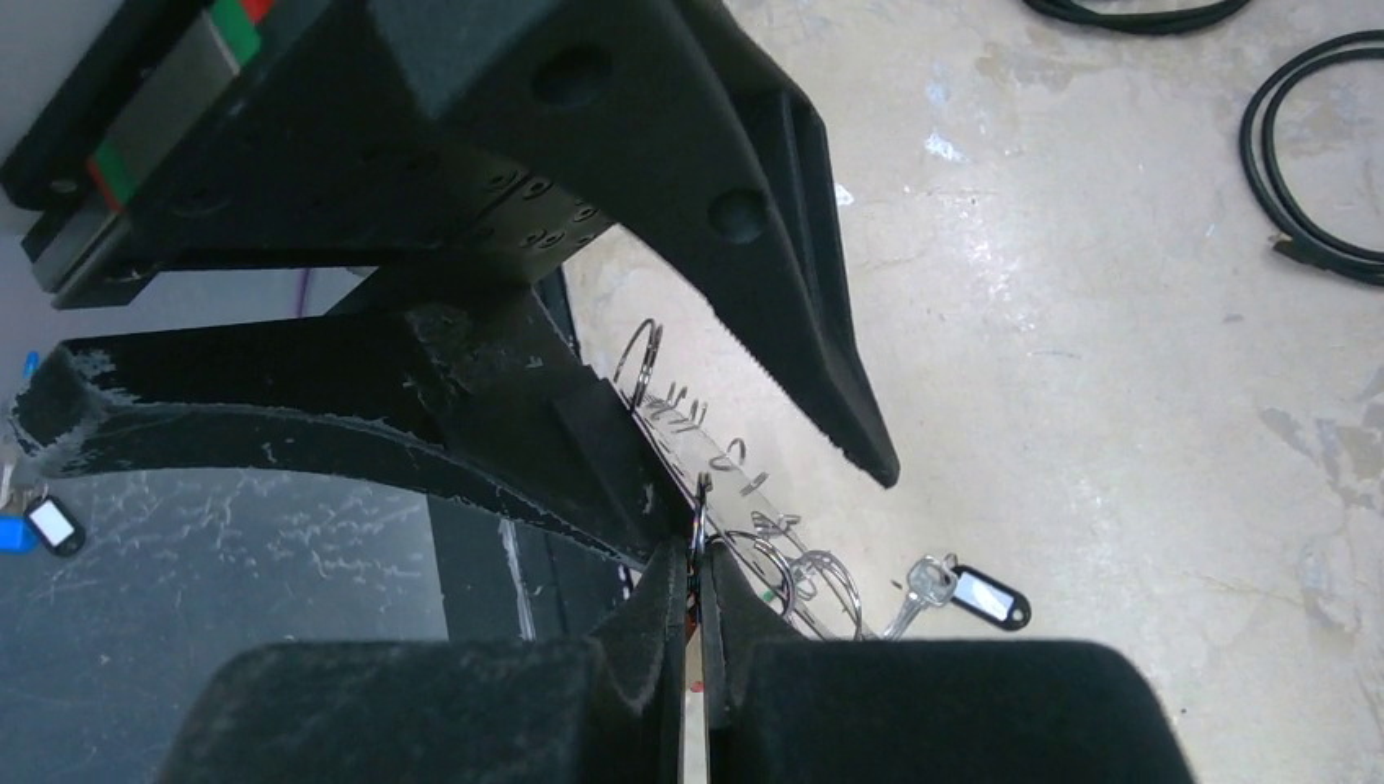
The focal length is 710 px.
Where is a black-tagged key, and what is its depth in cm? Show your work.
Position in the image: (983, 596)
Endpoints: (957, 582), (1029, 621)
Apparent size = √((1029 - 957)² + (621 - 582)²) = 82 px
Actual size ≈ 4.3 cm
Depth = focal length × actual size / apparent size = 710 × 4.3 / 82 = 37.2 cm
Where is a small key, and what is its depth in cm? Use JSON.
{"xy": [929, 575], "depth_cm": 39.2}
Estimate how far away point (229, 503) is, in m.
0.448
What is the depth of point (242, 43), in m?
0.066
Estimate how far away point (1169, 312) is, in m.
0.401
